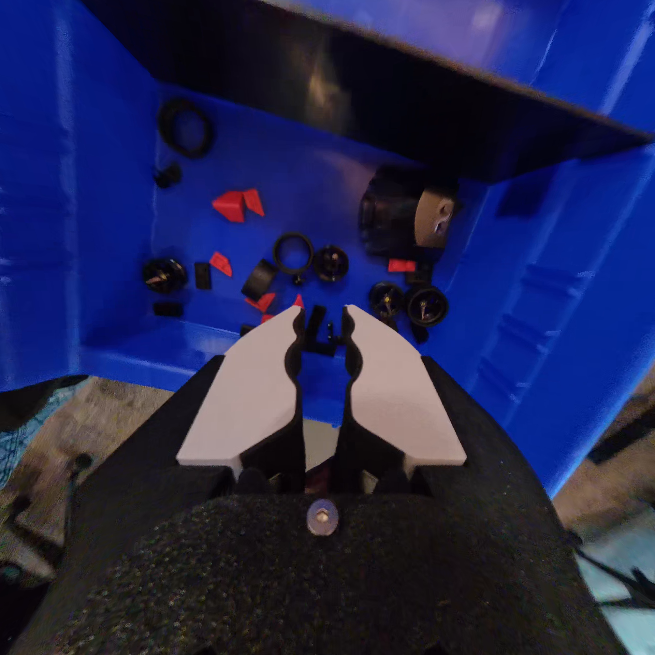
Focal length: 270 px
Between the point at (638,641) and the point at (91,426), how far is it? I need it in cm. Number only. 289.6
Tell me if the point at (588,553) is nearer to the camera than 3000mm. yep
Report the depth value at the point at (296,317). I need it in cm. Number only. 11.5
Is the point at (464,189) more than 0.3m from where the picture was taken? nope
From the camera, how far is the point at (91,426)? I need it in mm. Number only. 1049
